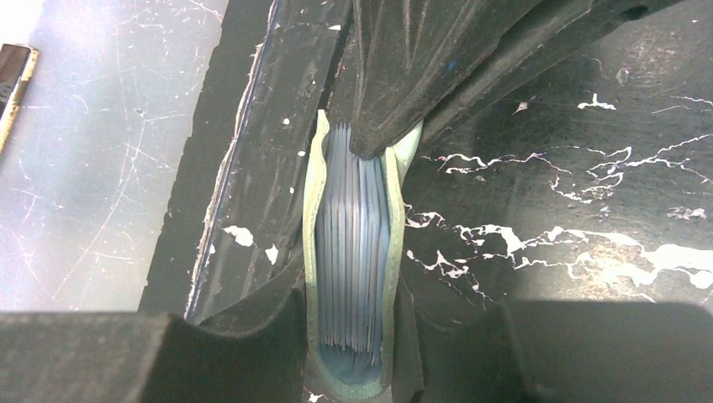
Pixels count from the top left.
### Give me the depth of the spot at 1,143. I need it in inches.
approximately 17.5 inches

### Give me the depth of the spot at 413,178. I need it in inches.
approximately 8.6 inches

### Give me the depth of the spot at 446,69. I need it in inches.
approximately 3.6 inches

### Give me the depth of the spot at 580,70. I need it in inches.
approximately 7.4 inches

### Give me the depth of the spot at 155,112. I need it in inches.
approximately 13.1 inches

### Give me the depth of the spot at 174,267. I need it in inches.
approximately 11.4 inches

